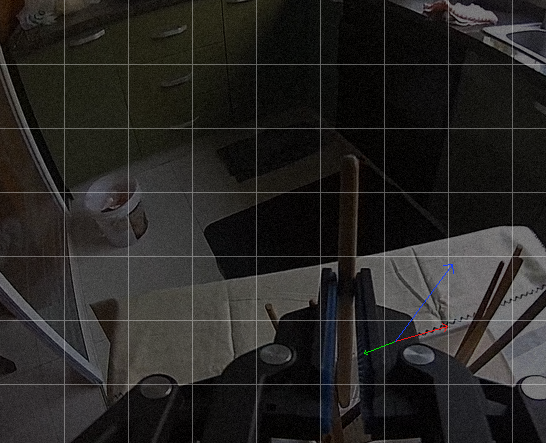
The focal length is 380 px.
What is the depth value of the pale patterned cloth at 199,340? 42 centimeters from the camera.
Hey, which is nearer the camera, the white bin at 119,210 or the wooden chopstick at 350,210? The wooden chopstick is nearer.
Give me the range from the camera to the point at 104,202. That's 143 centimeters.
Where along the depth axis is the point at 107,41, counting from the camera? 124 centimeters, roughly.
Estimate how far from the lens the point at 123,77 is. Its depth is about 138 centimeters.
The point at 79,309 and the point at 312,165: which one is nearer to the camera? Looks like the point at 79,309.
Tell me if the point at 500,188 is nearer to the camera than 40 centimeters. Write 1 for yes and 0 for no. 0
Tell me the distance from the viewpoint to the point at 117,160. The depth is 165 centimeters.
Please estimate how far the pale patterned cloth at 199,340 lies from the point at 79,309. It comes to 101 centimeters.
